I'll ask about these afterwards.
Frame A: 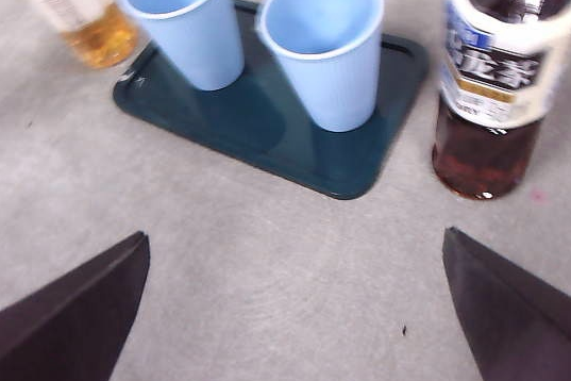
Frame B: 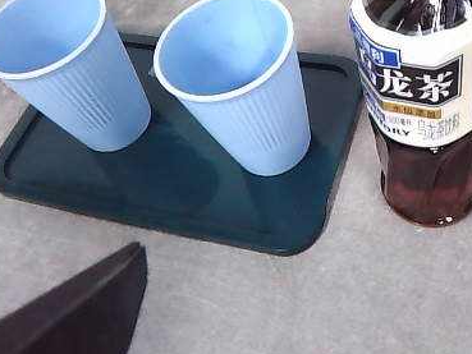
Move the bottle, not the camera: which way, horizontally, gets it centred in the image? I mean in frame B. left
